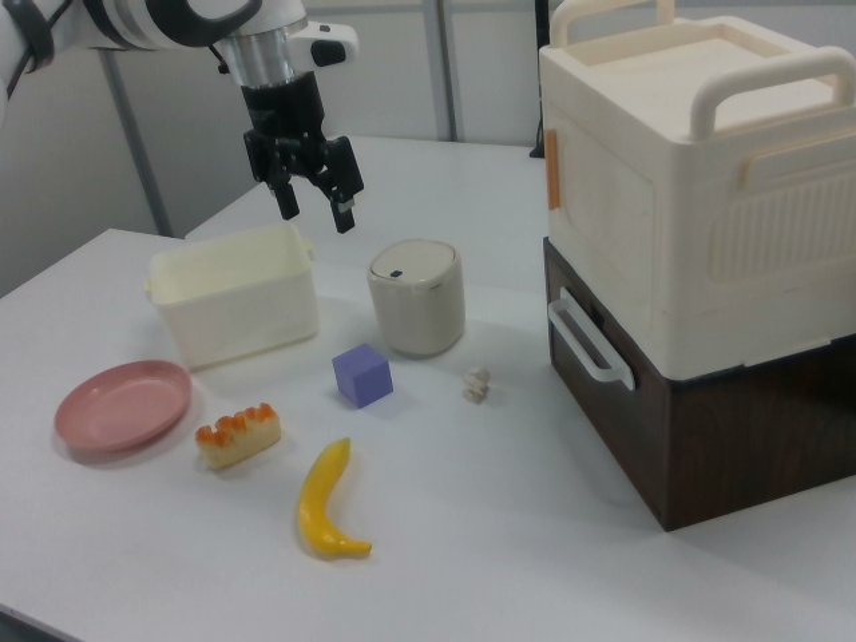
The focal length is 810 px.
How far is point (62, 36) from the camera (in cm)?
71.5
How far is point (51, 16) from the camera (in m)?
0.704
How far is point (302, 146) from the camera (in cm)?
83.5
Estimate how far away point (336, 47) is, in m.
0.780
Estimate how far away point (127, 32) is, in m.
0.708
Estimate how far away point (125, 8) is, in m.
0.684
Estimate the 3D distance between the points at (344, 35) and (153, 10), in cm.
18.7
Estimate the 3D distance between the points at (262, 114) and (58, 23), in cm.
19.4
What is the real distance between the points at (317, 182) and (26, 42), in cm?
28.9
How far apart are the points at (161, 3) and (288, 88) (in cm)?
15.9
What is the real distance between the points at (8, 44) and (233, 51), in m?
0.192
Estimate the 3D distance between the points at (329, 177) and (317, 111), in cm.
6.7
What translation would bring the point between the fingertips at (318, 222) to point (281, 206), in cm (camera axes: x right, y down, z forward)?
-4.4, -1.9, 1.0
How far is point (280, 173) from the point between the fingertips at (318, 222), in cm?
6.8
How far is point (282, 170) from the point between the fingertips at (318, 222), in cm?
6.9
